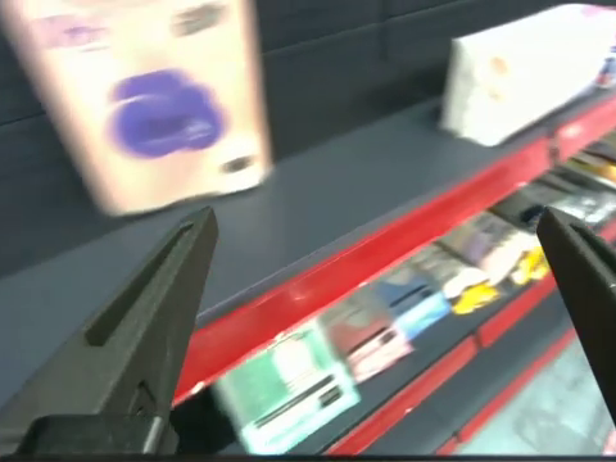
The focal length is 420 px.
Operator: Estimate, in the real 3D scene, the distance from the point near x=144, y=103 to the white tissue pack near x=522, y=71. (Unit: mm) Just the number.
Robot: 342
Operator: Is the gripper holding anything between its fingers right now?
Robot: No, it's empty.
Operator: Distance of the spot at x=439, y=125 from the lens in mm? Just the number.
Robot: 488
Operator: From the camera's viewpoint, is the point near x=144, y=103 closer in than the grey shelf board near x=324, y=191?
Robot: yes
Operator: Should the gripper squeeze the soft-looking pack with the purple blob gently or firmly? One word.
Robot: Gently
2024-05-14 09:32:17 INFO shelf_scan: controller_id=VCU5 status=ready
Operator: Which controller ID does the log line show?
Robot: The controller ID in the log is VCU5.
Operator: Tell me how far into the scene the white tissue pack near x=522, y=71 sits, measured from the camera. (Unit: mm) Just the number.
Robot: 384
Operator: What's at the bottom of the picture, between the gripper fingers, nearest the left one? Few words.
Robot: a green and white packet
